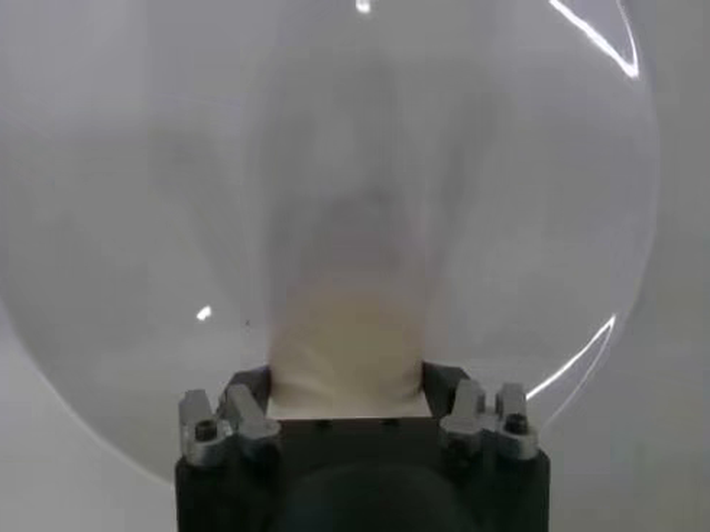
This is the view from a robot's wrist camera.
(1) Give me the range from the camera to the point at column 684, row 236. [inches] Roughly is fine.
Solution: That's 11 inches.
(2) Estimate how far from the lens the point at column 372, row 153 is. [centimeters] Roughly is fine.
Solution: It's roughly 24 centimeters from the lens.
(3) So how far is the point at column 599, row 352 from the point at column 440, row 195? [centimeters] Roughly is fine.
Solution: Just about 13 centimeters.
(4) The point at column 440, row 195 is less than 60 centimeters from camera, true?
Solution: Yes
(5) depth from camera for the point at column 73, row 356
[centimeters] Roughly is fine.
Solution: Depth: 20 centimeters.
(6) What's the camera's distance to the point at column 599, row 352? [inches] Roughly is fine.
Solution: Somewhere near 11 inches.
